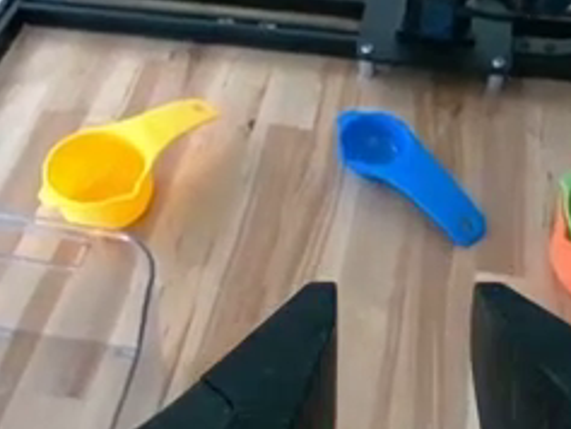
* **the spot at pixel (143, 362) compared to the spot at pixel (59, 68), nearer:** The spot at pixel (143, 362)
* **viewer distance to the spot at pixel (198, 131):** 61.9 centimeters
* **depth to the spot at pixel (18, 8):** 70.4 centimeters
